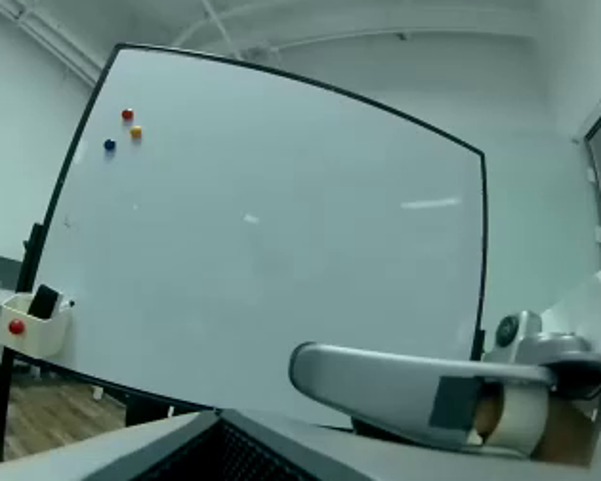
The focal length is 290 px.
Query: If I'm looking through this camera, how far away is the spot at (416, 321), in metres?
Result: It's roughly 0.739 m from the lens.
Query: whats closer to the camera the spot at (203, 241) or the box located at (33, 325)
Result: The box located at (33, 325) is nearer.
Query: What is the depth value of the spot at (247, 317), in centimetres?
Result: Maybe 60.6 cm.
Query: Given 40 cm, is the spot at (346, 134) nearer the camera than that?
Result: no
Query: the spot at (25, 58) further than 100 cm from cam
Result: yes
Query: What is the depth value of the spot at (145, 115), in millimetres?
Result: Looks like 629 mm.
